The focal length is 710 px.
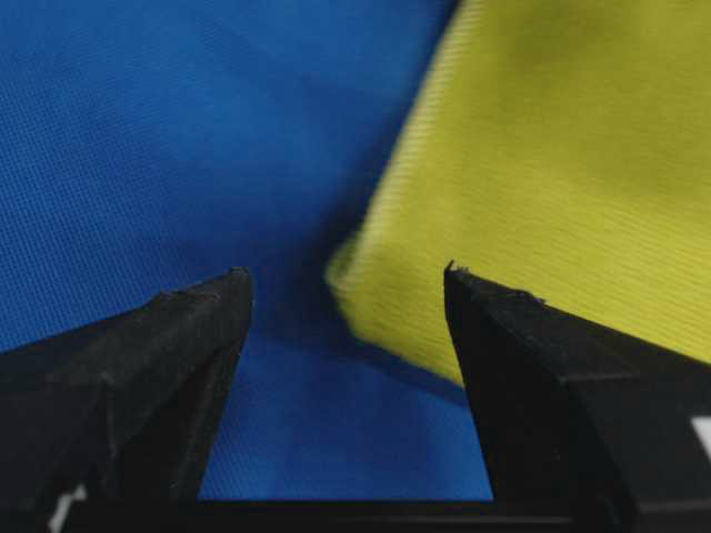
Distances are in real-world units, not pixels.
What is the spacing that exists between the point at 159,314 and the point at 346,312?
0.050 m

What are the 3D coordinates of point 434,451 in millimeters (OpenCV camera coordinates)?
(20, 41, 154)

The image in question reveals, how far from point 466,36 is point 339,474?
111 millimetres

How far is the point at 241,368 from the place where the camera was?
0.525 feet

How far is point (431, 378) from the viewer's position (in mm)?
160

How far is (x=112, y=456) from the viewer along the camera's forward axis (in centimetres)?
9.1

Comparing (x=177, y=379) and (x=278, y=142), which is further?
(x=278, y=142)

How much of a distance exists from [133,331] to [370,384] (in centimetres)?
6.3

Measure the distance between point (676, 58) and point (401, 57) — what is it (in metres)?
0.067

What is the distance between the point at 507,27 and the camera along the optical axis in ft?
0.585

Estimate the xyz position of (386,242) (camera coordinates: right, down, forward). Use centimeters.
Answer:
(1.0, -0.4, 16.2)

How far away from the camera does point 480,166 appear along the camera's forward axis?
0.168 metres

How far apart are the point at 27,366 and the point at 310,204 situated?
88 mm

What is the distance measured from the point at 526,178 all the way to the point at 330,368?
0.209ft

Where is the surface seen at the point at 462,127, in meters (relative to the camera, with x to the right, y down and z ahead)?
(0.029, -0.033, 0.172)

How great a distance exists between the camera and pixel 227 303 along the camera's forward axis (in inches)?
5.56

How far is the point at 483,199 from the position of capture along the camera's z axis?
0.543 ft

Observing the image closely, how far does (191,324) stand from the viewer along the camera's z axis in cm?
12.1

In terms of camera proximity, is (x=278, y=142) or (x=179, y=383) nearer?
(x=179, y=383)

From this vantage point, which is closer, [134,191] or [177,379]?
[177,379]

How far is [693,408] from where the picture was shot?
89 mm
